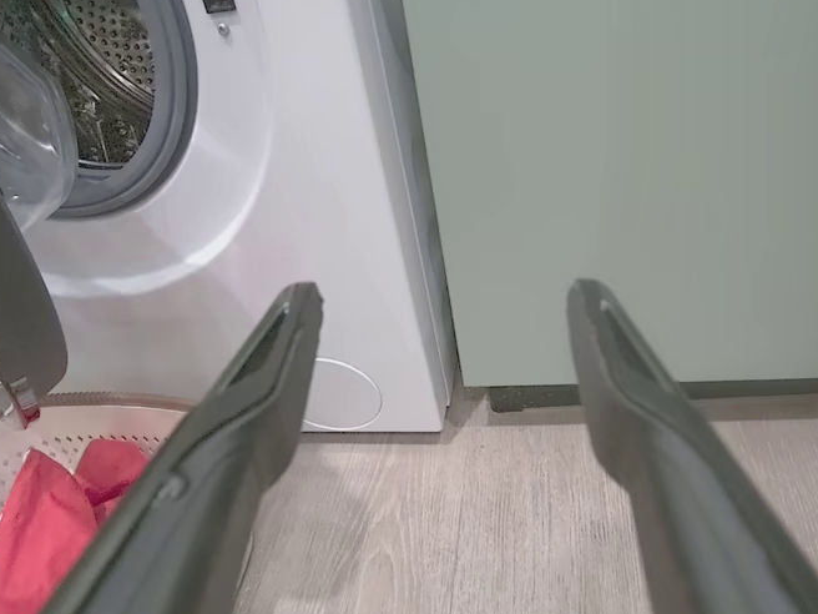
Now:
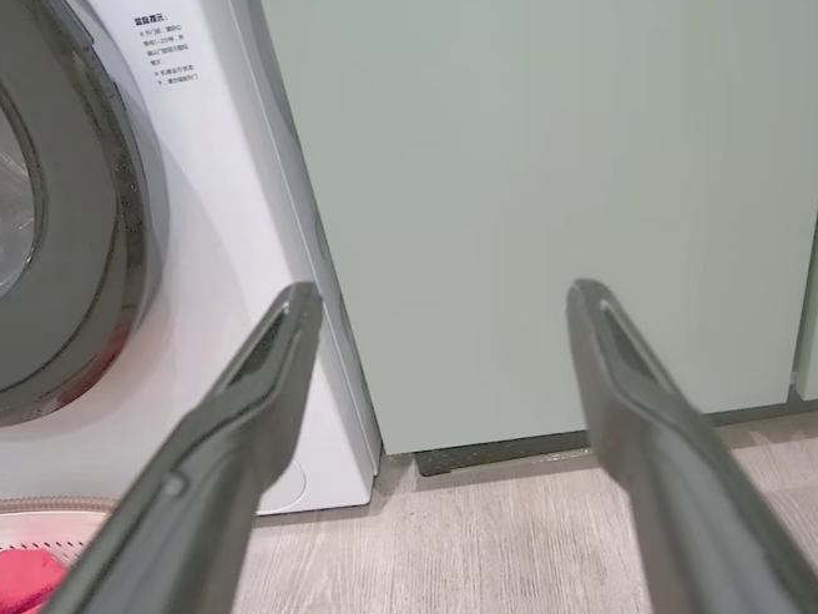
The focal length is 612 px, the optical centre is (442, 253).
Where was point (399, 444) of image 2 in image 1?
[478, 377]
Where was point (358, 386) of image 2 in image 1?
[441, 310]
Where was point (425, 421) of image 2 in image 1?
[503, 358]
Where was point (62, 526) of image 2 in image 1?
[148, 421]
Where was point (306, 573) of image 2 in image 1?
[376, 491]
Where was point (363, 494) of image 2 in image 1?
[436, 422]
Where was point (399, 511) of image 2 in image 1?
[470, 442]
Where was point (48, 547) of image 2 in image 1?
[134, 440]
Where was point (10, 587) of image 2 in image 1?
[99, 474]
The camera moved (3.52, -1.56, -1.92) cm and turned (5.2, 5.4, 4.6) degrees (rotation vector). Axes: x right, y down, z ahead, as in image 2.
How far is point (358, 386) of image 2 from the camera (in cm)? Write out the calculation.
In image 1: (441, 310)
Lens distortion: small
Corrected for the turn = (441, 310) rotated by (-5.2, -5.4, -4.6) degrees = (390, 369)
Parallax in x = 390 - 358 = 32 px
Pixels from centre = 390 - 442 = -52 px
Depth = (focal length * move right - pixels from centre * move ahead) / parallax = (612 * 3.52 - (-52) * (-1.92)) / 32 = (2154.24 - 99.84) / 32 = 2054.4 / 32 = 64.2 cm
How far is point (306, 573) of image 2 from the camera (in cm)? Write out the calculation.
In image 1: (376, 491)
Lens distortion: small
Corrected for the turn = (376, 491) rotated by (-5.2, -5.4, -4.6) degrees = (336, 569)
Parallax in x = 336 - 306 = 30 px
Pixels from centre = 336 - 442 = -106 px
Depth = (focal length * move right - pixels from centre * move ahead) / parallax = (612 * 3.52 - (-106) * (-1.92)) / 30 = (2154.24 - 203.52) / 30 = 1950.72 / 30 = 65.0 cm
